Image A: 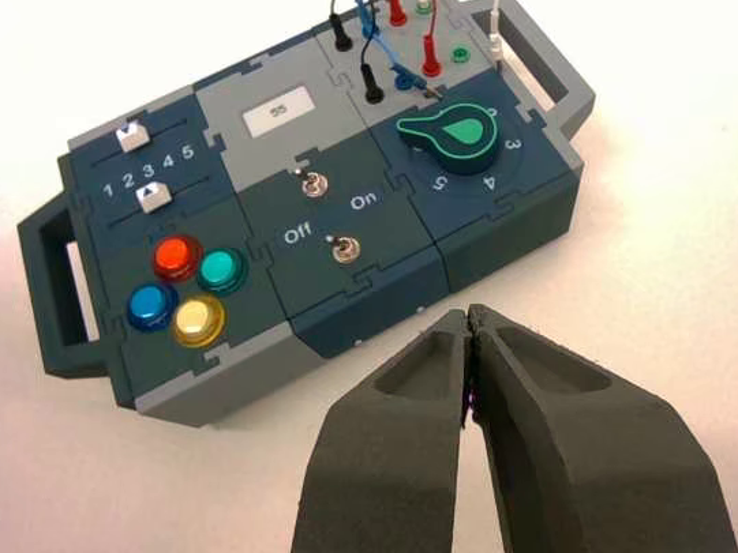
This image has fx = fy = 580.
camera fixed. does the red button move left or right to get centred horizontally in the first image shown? Right
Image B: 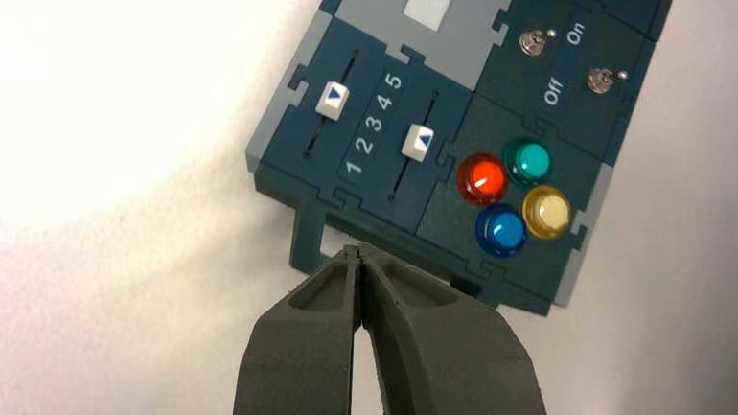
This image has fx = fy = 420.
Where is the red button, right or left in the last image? Right
